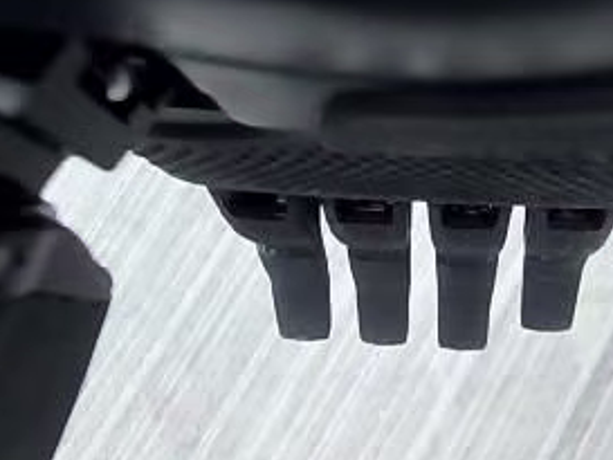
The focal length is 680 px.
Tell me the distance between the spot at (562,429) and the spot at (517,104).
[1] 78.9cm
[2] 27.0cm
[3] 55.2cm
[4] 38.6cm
[3]
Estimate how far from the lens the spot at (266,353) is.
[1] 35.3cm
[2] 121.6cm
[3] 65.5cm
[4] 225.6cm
[3]
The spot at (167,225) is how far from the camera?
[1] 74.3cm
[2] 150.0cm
[1]
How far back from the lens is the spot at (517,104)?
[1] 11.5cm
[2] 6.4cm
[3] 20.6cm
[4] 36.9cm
[2]
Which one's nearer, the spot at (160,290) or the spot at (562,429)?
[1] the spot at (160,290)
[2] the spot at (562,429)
[2]
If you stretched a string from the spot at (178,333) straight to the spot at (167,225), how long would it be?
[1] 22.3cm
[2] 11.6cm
[2]
